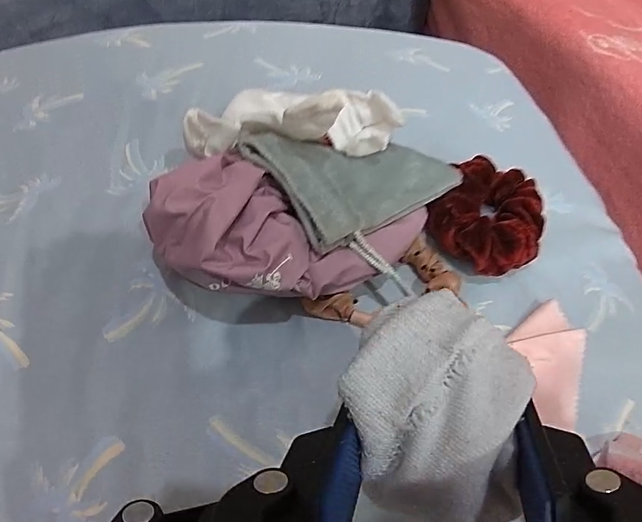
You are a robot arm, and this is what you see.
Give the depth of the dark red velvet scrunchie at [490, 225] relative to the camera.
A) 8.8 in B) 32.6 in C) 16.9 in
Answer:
A) 8.8 in
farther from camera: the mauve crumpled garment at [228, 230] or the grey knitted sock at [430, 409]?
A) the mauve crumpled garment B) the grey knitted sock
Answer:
A) the mauve crumpled garment
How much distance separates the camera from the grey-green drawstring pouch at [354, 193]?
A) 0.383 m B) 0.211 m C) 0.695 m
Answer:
B) 0.211 m
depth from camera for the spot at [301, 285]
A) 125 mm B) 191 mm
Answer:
B) 191 mm
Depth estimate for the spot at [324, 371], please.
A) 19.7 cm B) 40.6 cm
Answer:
A) 19.7 cm
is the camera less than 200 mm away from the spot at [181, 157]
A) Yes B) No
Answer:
B) No
